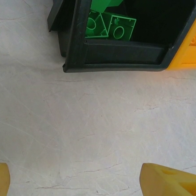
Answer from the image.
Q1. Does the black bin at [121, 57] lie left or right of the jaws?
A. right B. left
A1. A

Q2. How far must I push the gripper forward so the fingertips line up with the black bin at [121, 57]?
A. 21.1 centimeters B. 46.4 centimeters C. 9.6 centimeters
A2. C

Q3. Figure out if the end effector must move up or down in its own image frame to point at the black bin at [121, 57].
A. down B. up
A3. B

